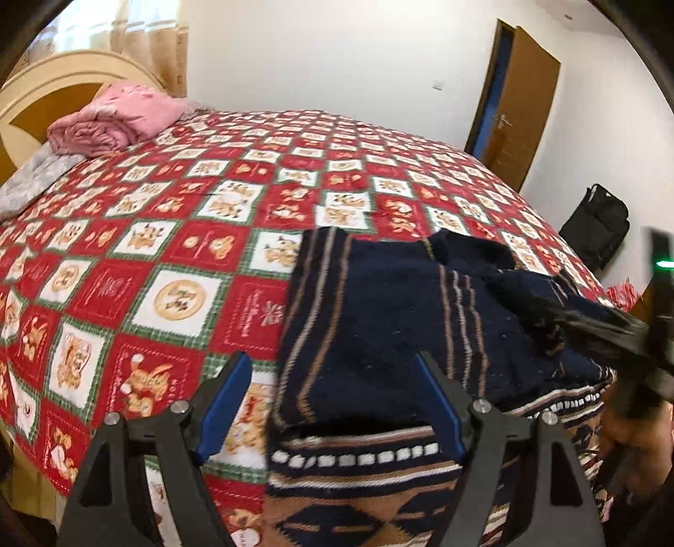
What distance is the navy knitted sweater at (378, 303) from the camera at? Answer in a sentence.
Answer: The depth at the navy knitted sweater at (378, 303) is 21.6 cm.
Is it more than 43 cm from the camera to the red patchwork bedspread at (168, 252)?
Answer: Nope.
